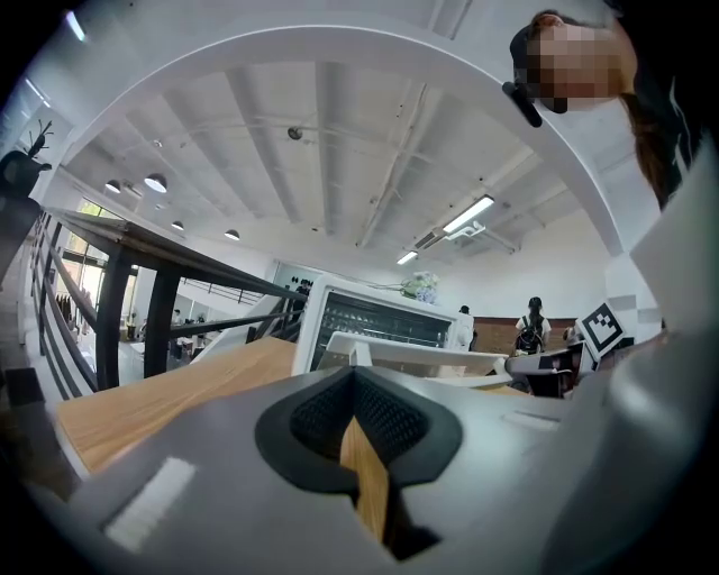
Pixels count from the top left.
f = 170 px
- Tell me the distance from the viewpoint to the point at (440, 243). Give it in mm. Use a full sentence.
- The depth of the point at (440, 243) is 4358 mm.
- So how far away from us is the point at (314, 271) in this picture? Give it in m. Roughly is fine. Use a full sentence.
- The distance between the lens and the point at (314, 271) is 5.97 m.
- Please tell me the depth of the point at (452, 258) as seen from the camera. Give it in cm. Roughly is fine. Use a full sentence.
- From where the picture was taken, the point at (452, 258) is about 493 cm away.
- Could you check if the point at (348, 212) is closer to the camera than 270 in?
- yes
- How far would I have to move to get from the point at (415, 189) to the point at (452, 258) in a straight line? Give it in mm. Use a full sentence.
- Measured in 3D, the distance from the point at (415, 189) to the point at (452, 258) is 2868 mm.
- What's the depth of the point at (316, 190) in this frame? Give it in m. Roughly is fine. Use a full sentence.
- The point at (316, 190) sits 3.82 m from the camera.
